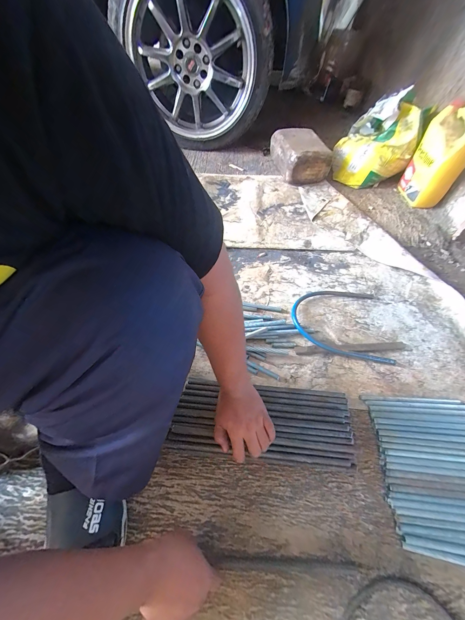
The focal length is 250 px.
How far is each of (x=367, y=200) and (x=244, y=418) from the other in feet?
2.951

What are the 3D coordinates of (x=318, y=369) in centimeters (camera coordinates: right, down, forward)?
(20.0, 13.7, 57.1)

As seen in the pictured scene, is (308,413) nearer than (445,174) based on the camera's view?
Yes

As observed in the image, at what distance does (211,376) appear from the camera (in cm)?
56.1

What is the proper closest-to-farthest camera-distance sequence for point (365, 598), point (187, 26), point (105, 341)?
point (105, 341) → point (365, 598) → point (187, 26)

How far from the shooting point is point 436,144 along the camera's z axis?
0.762m

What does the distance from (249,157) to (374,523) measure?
4.227 feet

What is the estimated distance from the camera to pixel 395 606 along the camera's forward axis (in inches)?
14.14

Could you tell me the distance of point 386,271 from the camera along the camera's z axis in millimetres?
741

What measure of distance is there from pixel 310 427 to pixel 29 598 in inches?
16.57

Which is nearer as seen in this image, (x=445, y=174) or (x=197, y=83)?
(x=445, y=174)

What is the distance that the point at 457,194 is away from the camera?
2.694ft

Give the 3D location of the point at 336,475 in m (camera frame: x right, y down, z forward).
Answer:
(0.190, 0.303, 0.452)

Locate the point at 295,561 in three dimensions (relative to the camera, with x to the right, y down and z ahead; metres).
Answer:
(0.098, 0.395, 0.387)

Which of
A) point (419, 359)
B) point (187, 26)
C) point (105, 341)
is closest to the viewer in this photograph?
point (105, 341)

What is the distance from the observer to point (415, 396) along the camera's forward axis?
52.9 cm

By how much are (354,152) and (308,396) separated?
0.900 metres

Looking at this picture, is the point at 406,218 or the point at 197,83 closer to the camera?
the point at 406,218

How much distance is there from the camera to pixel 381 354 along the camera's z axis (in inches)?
23.08

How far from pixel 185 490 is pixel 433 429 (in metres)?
0.487

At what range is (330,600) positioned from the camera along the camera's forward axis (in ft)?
1.190

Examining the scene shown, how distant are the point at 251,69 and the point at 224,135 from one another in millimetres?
252

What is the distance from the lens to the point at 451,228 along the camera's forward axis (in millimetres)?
829
